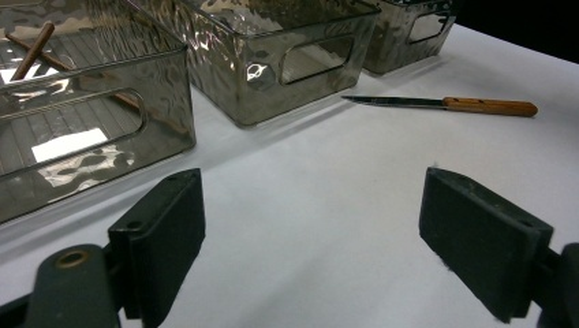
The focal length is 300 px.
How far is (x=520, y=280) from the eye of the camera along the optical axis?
0.214ft

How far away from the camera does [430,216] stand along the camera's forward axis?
0.092 metres

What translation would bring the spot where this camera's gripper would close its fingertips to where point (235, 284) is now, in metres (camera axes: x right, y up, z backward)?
(-0.037, -0.054, -0.037)

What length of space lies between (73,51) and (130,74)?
214mm

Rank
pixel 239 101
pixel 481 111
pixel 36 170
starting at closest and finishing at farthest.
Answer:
pixel 36 170 → pixel 239 101 → pixel 481 111

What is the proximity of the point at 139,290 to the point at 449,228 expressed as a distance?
0.268 ft

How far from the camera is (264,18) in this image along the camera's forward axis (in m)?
0.413

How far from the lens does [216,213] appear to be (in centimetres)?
18.2

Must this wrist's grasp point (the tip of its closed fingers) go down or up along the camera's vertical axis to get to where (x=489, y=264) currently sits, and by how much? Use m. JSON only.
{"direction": "down", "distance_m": 0.017}

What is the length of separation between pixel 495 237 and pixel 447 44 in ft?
1.528

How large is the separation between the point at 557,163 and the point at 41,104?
1.219ft

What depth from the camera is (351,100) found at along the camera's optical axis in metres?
0.296

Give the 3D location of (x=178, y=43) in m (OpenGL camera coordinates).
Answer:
(-0.067, 0.073, -0.177)

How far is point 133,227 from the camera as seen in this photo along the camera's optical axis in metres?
0.065

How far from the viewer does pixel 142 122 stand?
178 millimetres

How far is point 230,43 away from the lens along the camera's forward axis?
0.201m

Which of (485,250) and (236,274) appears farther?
(236,274)

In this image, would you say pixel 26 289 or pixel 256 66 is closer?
pixel 26 289

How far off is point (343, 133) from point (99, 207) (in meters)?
0.186

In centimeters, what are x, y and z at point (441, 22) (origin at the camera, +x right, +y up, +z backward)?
(18.5, 17.3, -35.8)

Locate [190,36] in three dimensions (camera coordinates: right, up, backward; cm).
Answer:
(-8.2, 10.6, -24.4)

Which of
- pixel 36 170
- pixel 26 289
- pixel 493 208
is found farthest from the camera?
pixel 36 170

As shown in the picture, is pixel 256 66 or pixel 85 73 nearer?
pixel 85 73

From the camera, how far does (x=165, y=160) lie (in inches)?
8.22

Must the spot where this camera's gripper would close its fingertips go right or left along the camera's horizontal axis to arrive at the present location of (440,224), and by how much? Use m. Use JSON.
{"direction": "right", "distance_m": 0.036}

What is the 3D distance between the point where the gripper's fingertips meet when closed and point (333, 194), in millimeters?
93

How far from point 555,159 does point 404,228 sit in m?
0.184
